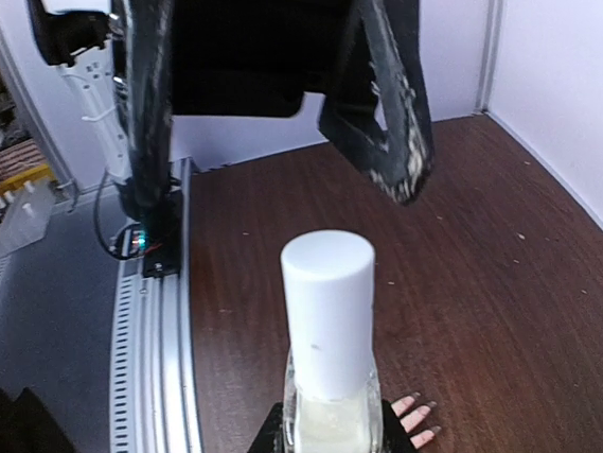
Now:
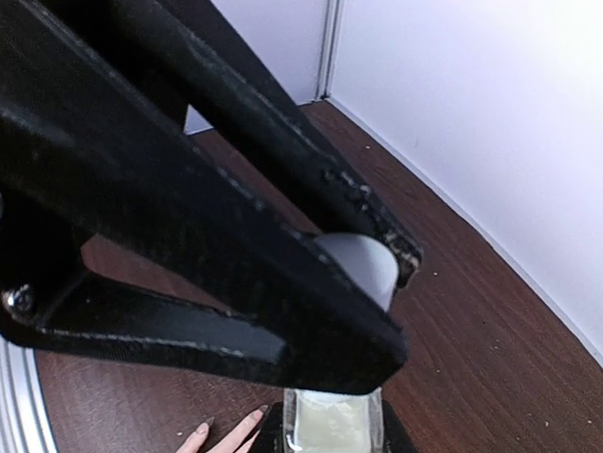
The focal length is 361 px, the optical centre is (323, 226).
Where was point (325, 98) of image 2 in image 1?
[486, 112]
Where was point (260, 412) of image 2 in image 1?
[411, 398]
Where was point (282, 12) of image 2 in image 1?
[447, 25]
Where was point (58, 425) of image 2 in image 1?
[203, 385]
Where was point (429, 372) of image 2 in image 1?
[568, 385]
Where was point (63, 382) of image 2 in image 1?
[216, 346]
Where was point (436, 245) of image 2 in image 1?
[586, 264]
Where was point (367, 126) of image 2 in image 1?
[525, 143]
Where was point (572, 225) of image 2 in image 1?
out of view
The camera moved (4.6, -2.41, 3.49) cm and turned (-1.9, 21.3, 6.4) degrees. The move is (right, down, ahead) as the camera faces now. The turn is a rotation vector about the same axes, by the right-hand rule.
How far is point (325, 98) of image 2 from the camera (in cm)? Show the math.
Same point in image 1: (486, 112)
Lens distortion: too large to triangulate
Estimated depth ~ 86.0 cm
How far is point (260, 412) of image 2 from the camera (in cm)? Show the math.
Same point in image 1: (411, 398)
Lens distortion: too large to triangulate
Estimated depth ~ 34.3 cm
